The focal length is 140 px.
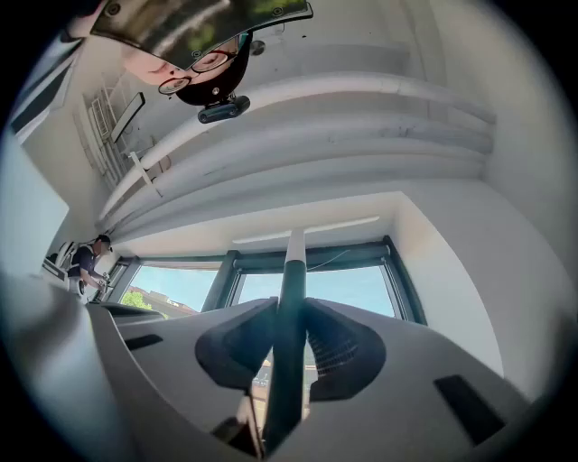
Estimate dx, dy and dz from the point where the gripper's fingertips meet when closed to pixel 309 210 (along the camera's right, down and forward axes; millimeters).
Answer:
(86, -144, 464)

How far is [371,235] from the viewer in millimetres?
639

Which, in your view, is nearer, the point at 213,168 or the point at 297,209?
the point at 297,209

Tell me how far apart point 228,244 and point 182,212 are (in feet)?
1.192

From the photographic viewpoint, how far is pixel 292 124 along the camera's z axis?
0.531 meters

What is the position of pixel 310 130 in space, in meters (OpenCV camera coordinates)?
(0.090, -0.470, 0.540)

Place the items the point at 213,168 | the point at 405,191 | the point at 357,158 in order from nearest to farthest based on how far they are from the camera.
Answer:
the point at 405,191
the point at 357,158
the point at 213,168

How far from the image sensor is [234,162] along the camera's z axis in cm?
66.8

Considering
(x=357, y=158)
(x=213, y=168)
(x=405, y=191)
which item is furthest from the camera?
(x=213, y=168)

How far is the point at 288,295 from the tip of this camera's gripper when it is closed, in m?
0.006

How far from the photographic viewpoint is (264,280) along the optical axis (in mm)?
773

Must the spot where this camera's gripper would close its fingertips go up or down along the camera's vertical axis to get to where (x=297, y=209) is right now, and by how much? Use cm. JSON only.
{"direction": "up", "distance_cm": 14.8}

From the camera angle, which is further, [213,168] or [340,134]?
[213,168]

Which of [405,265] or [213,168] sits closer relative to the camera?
[405,265]

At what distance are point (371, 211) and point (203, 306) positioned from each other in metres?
0.900

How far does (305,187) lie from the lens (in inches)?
21.70

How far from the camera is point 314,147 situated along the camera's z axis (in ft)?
1.940

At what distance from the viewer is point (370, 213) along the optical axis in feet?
1.799

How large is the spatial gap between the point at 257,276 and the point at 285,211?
44.7 cm

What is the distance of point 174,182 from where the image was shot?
2.473ft

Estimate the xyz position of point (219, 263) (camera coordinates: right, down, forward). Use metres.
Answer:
(-0.479, 0.210, 0.849)

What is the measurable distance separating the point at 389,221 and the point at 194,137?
3.643 feet

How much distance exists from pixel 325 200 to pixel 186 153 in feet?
2.755

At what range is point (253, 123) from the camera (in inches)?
21.01

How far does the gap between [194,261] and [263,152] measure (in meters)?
0.901

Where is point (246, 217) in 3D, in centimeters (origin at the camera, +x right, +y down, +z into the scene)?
(-21.2, -6.7, 62.5)

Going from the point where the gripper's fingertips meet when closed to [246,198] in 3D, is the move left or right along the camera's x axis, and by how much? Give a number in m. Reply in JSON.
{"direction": "left", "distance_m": 0.205}
